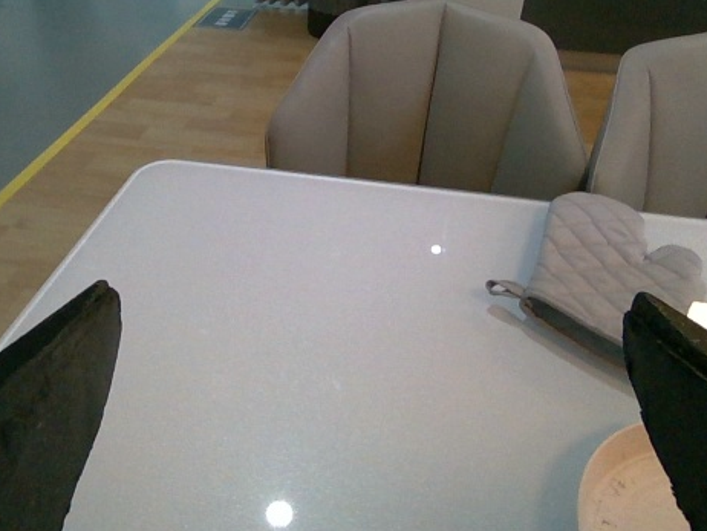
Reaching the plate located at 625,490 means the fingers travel 213mm to the right, 336mm down and 183mm forward.
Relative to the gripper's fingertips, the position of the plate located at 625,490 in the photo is lower.
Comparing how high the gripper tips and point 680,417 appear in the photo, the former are higher.
